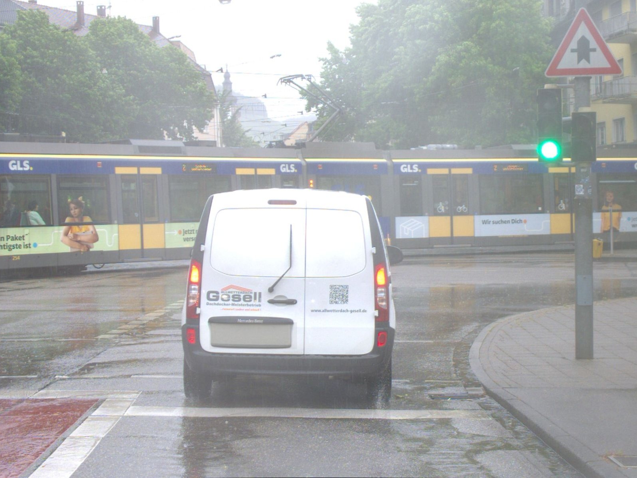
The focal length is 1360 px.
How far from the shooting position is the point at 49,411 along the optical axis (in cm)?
1058

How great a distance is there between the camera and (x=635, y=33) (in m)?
11.8

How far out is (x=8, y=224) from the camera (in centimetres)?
3239

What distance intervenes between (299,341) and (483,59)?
52053mm

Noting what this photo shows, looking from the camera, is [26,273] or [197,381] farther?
[26,273]

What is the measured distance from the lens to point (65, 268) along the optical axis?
1323 inches

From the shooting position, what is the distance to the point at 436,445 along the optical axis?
10736mm

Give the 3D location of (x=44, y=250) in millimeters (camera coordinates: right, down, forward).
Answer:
(-6608, 284, 32851)

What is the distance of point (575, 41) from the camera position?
14.6 metres

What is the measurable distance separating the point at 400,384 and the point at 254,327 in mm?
1235

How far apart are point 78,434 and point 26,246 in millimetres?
23503

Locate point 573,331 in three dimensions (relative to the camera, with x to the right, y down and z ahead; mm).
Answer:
(3378, 1212, 18085)

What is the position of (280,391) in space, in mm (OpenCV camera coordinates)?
(-300, 1187, 10696)

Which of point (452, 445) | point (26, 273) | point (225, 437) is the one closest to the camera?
point (452, 445)

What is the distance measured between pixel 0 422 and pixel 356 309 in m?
2.84

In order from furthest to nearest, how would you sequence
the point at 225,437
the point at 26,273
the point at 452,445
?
the point at 26,273
the point at 225,437
the point at 452,445

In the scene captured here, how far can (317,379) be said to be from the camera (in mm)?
10631

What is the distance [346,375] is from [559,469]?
249 centimetres

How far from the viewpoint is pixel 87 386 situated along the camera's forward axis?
478 inches

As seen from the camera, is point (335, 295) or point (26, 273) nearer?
point (335, 295)

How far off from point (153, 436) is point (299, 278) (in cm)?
190

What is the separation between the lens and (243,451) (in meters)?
10.6

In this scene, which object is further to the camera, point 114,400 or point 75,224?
point 75,224
